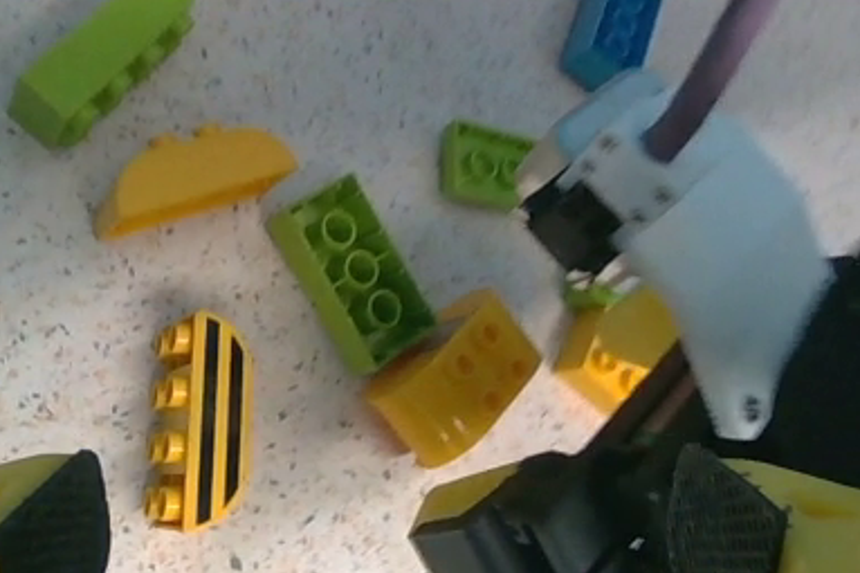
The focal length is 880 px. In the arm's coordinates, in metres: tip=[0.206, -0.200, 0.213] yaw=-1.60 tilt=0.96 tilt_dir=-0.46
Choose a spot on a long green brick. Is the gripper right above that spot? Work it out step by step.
Long green brick: pixel (104, 55)
Spot straight below the gripper: (44, 507)
Offset right in the picture ≈ -0.007 m, after correcting for the viewing angle (in raw pixels, the point is right of the landing spot)
Offset up in the picture ≈ 0.133 m
Picture right, in the arm's axes = (cos(yaw), sin(yaw)) = (cos(-1.60), sin(-1.60)) = (-0.029, -1.000)
Picture up, in the arm's axes = (-sin(yaw), cos(yaw)) = (1.000, -0.029)
Move = offset right × picture right + offset up × picture up = -0.007 × (-0.029, -1.000) + 0.133 × (1.000, -0.029) = (0.133, 0.003) m
Target = tip + move = (0.206, -0.200) + (0.133, 0.003) = (0.339, -0.197) m
Length of the move = √(0.133² + 0.003²) = 0.133 m
Lined up (within 0.02 m)? 0.133 ≥ 0.02, so no
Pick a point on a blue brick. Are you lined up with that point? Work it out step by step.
Blue brick: pixel (614, 21)
Spot straight below the gripper: (44, 507)
Offset right in the picture ≈ 0.224 m
Offset up in the picture ≈ 0.220 m
Picture right, in the arm's axes = (cos(yaw), sin(yaw)) = (cos(-1.60), sin(-1.60)) = (-0.029, -1.000)
Picture up, in the arm's axes = (-sin(yaw), cos(yaw)) = (1.000, -0.029)
Move = offset right × picture right + offset up × picture up = 0.224 × (-0.029, -1.000) + 0.220 × (1.000, -0.029) = (0.214, -0.230) m
Target = tip + move = (0.206, -0.200) + (0.214, -0.230) = (0.420, -0.430) m
Length of the move = √(0.214² + (-0.230)²) = 0.314 m
Lined up (within 0.02 m)? 0.314 ≥ 0.02, so no
